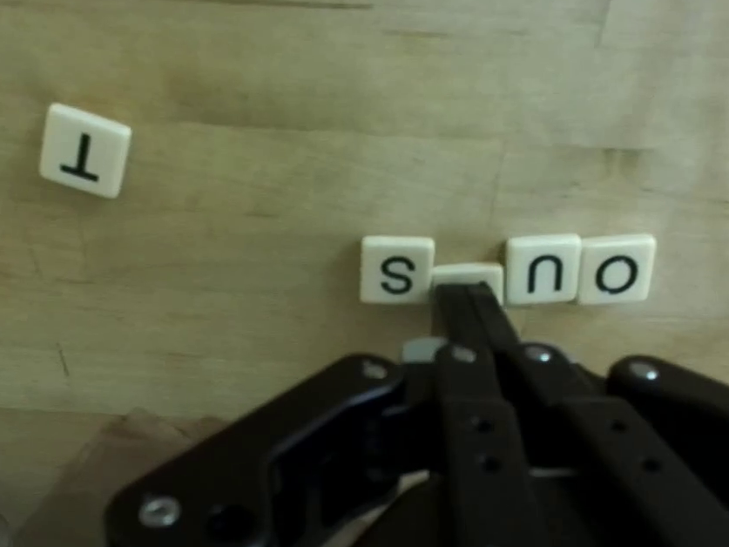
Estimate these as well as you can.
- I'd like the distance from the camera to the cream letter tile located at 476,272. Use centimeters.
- 17.0 cm
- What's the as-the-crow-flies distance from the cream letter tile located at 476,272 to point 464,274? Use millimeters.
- 3 mm
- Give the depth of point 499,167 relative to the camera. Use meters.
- 0.158 m
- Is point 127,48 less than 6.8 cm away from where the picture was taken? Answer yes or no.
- no
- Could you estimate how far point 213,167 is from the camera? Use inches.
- 6.1 in
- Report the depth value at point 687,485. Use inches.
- 3.3 in
